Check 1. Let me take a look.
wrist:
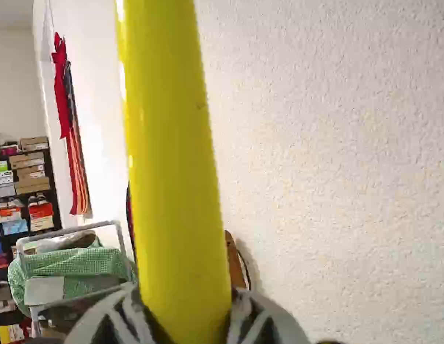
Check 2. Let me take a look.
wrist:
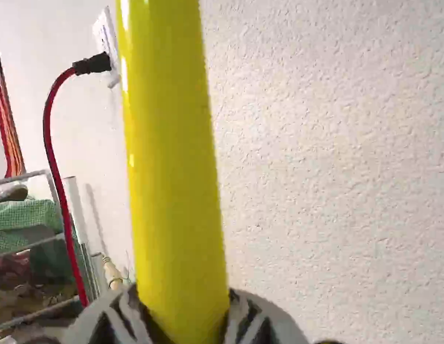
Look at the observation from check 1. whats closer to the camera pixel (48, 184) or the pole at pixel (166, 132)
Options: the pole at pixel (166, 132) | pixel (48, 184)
the pole at pixel (166, 132)
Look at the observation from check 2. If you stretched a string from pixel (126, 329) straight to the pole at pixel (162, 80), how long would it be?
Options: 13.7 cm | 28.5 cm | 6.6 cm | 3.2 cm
6.6 cm
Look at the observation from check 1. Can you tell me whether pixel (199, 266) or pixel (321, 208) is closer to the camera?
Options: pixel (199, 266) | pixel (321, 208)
pixel (199, 266)
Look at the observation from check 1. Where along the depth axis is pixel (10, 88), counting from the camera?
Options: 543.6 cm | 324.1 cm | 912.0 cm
324.1 cm
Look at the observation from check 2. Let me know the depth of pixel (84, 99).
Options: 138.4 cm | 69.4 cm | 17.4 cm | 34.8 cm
69.4 cm
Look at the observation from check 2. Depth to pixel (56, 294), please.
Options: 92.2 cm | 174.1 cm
92.2 cm
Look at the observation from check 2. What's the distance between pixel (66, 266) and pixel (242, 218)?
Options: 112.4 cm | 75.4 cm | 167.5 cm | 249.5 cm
75.4 cm
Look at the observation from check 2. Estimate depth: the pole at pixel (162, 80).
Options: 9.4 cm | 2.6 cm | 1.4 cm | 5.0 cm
9.4 cm
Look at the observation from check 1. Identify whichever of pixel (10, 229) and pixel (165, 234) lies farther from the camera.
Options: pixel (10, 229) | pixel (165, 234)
pixel (10, 229)
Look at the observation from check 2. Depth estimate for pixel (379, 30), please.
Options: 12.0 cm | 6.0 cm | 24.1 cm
24.1 cm
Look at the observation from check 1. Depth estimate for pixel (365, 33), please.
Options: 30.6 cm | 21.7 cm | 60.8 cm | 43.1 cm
30.6 cm
